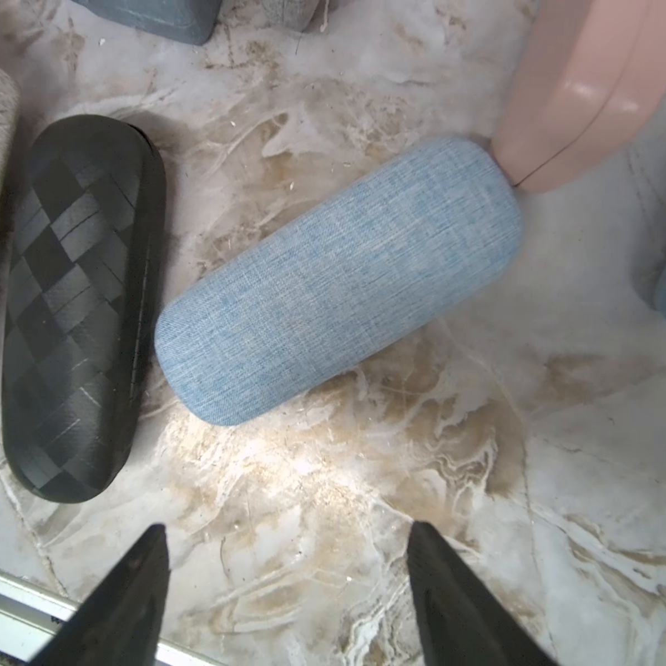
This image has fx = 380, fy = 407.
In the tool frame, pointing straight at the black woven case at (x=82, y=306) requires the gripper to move up.
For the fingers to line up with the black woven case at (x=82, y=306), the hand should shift 9 centimetres to the left.
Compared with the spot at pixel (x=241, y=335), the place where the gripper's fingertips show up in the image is lower.
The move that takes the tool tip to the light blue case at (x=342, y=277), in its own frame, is 2 centimetres to the right, 4 centimetres up and 8 centimetres forward.
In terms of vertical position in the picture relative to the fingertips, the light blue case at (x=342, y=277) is further up.
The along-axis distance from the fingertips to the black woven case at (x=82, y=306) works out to 8 centimetres.
